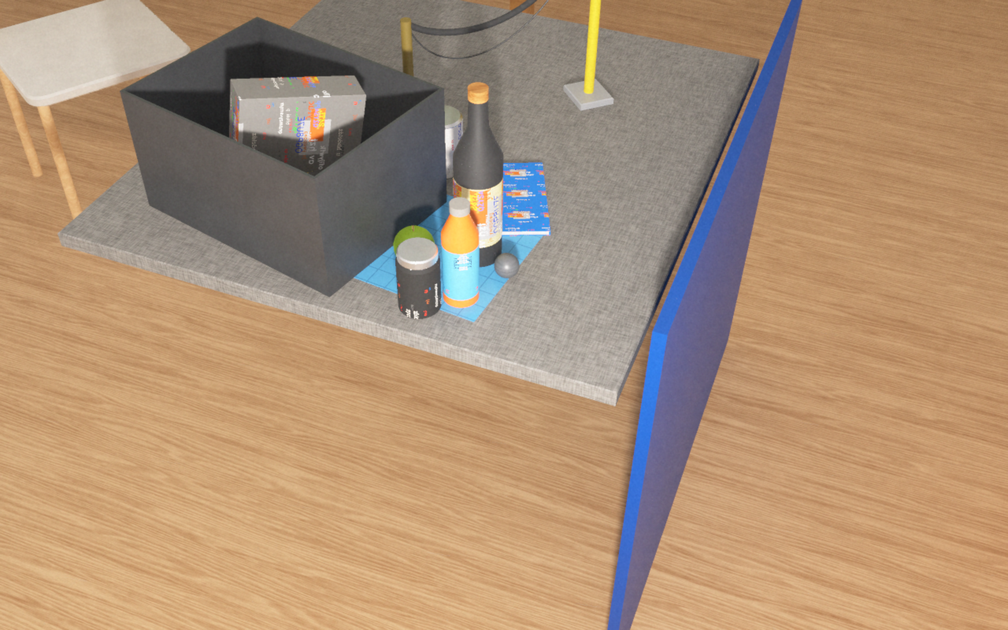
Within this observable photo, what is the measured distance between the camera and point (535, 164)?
1.89 meters

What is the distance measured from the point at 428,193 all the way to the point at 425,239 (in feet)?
0.70

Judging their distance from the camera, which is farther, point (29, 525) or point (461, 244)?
point (29, 525)

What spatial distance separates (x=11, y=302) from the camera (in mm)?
2793

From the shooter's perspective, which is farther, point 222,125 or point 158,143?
point 222,125

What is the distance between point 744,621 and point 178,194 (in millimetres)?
1349

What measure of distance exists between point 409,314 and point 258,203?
28.1cm

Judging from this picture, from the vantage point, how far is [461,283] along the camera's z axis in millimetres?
1593

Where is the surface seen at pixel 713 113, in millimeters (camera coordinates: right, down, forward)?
(400, -384, 2043)

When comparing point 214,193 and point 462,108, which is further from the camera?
point 462,108

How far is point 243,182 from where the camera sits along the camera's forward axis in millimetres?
1597

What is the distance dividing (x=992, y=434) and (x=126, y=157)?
100.27 inches

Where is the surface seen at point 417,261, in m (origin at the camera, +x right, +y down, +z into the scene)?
(-0.123, -0.077, 1.531)

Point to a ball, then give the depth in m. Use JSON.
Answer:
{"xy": [506, 265], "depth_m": 1.650}

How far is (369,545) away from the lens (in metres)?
2.25

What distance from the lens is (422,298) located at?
61.83 inches

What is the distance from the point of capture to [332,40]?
87.73 inches

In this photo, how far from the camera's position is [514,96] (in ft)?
6.82
